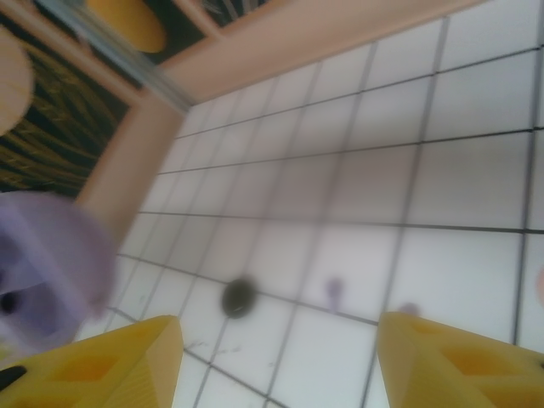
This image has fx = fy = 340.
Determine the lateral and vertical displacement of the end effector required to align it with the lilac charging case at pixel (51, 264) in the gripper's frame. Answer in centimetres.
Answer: 6.7 to the left, then 1.3 up
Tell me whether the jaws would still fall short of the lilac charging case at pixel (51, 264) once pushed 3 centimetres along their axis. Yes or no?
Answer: No.
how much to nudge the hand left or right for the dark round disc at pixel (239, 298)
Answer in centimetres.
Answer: 4.3 to the left
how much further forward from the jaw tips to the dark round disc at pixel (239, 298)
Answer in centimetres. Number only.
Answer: 25.1
